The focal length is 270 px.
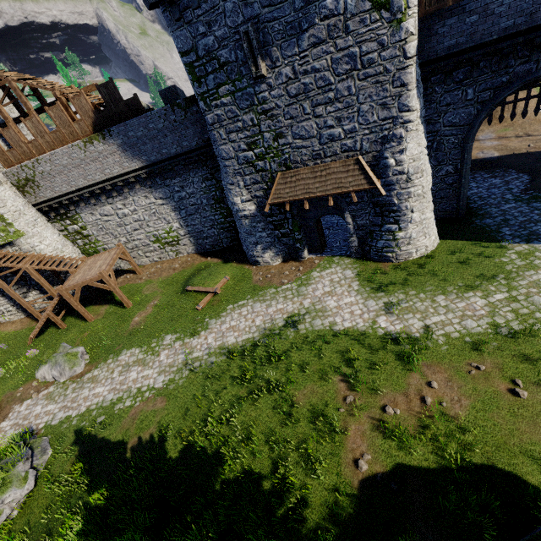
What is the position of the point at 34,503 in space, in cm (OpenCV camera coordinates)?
(-921, 907, 1054)

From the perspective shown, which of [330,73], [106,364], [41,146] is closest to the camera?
[330,73]

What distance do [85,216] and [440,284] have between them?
2447cm

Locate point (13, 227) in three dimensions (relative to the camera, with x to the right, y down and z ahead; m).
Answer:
(-17.83, -2.97, 18.80)

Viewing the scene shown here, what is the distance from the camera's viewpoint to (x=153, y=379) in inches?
537

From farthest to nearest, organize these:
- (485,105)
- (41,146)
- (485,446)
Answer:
(41,146) → (485,105) → (485,446)

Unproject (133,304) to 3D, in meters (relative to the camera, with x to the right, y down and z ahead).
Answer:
(-9.81, 2.46, 19.44)

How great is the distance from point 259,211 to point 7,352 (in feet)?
69.2

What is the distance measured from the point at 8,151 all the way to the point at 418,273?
27.4 m

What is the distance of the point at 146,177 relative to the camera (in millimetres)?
18484

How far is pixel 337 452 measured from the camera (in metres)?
8.76

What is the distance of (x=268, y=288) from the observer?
16547 mm

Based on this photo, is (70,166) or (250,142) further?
(70,166)

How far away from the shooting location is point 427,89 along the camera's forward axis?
1294 centimetres

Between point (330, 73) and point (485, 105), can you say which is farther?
point (485, 105)

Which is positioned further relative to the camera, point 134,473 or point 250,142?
point 250,142

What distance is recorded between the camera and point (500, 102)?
1243 centimetres

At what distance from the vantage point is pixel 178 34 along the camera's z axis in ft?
39.7

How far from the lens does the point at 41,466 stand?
11594 millimetres

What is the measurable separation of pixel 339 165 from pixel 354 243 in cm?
469

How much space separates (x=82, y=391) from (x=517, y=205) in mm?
26409

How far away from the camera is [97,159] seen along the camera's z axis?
58.4 ft

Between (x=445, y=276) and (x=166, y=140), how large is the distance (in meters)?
17.5
